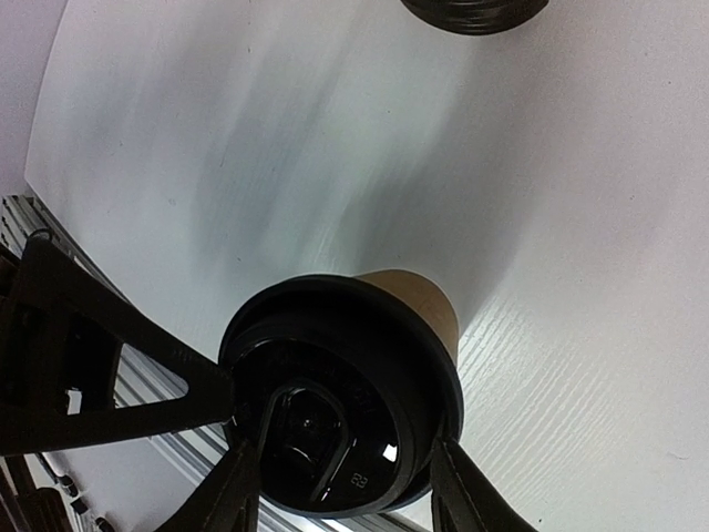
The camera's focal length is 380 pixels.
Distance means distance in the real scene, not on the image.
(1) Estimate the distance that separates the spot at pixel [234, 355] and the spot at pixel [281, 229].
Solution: Around 12.5 cm.
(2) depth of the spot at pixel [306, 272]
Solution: Around 22.5 cm.
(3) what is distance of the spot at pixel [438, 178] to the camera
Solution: Around 18.5 cm.
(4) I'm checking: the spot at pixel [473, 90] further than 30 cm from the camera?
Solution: No.
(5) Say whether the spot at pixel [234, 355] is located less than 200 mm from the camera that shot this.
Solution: Yes.
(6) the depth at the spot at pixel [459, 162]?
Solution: Around 17.9 cm.
